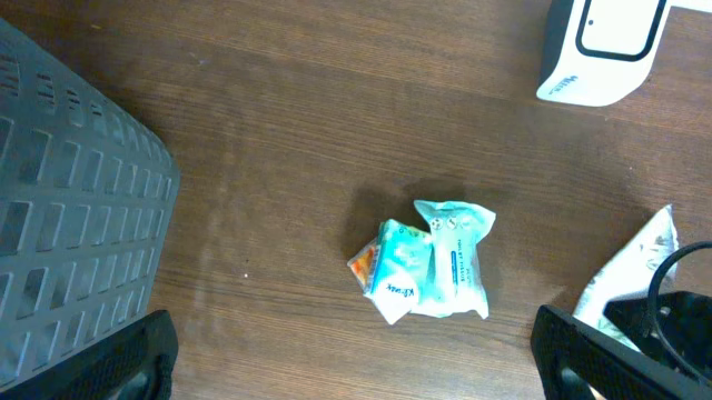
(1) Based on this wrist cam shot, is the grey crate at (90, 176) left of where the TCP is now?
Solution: yes
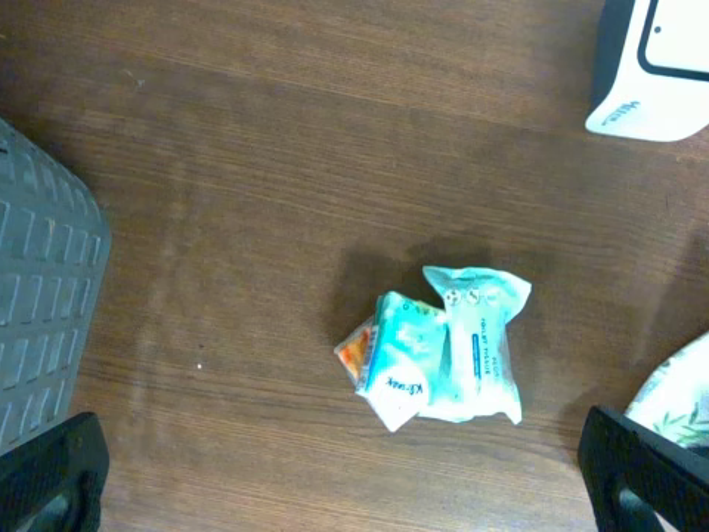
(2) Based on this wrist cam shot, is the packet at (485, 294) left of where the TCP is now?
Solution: no
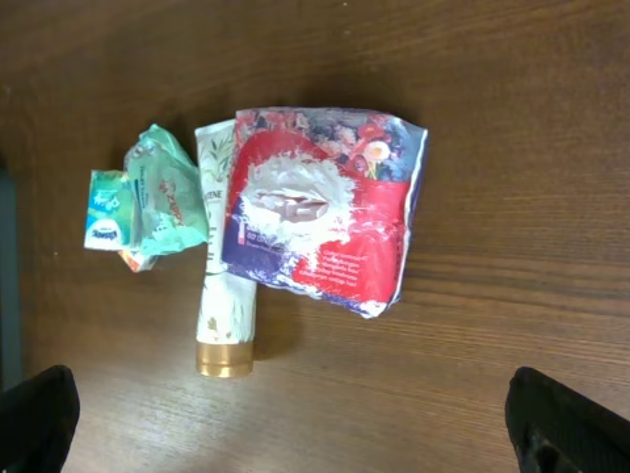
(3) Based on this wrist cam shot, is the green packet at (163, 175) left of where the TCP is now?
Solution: yes
